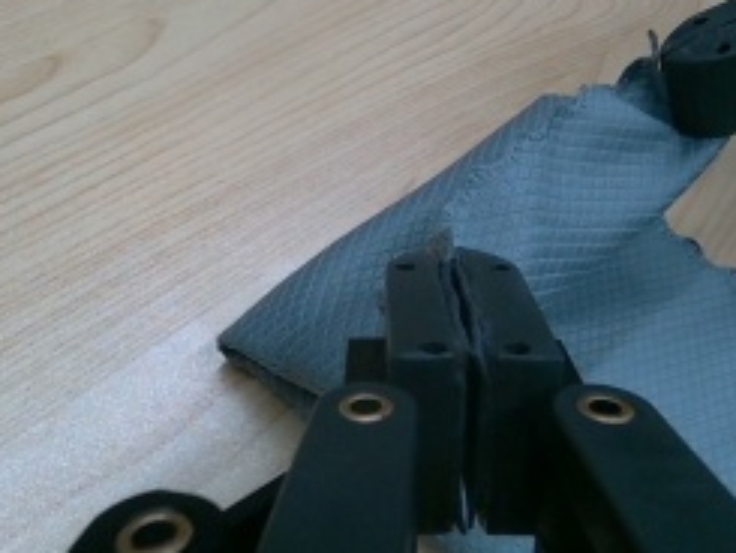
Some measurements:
camera-nearest of the spot at pixel (151, 518) and the spot at pixel (533, 7): The spot at pixel (151, 518)
the spot at pixel (154, 398) compared to the spot at pixel (626, 311), nearer: The spot at pixel (154, 398)
depth to the spot at pixel (64, 317): 5.7 inches
camera-to-spot at pixel (689, 94) distance: 5.4 inches
the spot at pixel (223, 488) camera depth: 5.2 inches
the spot at pixel (154, 398) → the spot at pixel (533, 7) length: 7.9 inches
